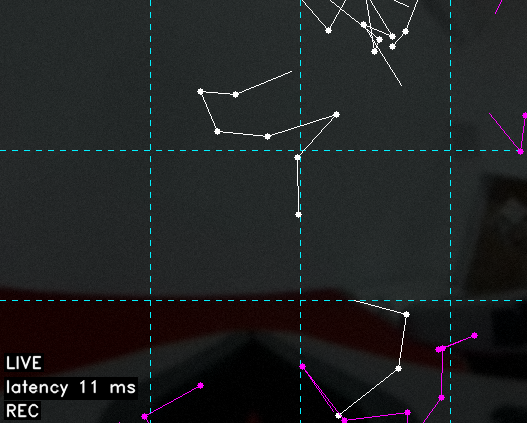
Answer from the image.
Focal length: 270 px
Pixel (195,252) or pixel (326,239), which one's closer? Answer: Pixel (195,252) is the nearer one.
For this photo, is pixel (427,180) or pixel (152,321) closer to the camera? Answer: That's pixel (152,321).
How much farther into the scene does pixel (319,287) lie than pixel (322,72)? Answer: Looks like 19.8 cm.
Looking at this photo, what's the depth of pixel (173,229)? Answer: I'd say 66.9 cm.
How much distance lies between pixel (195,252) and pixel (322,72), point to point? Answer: 68.7 cm or so.
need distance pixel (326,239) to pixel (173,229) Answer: My estimate is 55.7 cm.
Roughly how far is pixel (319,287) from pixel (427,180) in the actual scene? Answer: roughly 85.3 cm
